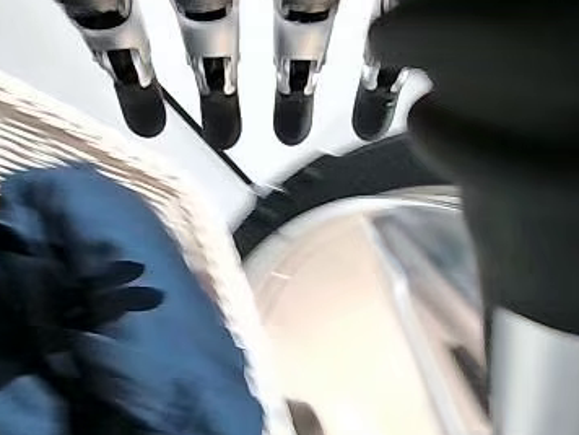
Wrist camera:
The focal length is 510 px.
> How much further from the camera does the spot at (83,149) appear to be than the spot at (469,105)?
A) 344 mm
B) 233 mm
B
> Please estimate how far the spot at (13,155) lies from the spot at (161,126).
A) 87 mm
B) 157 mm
B
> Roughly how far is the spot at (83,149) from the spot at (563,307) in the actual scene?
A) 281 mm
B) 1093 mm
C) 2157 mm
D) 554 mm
A
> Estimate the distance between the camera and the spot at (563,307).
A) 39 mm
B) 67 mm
B
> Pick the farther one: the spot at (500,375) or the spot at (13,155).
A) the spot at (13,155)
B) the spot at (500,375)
A
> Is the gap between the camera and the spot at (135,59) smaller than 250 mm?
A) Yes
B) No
A
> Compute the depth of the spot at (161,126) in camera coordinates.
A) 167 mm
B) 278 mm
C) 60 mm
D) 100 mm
A
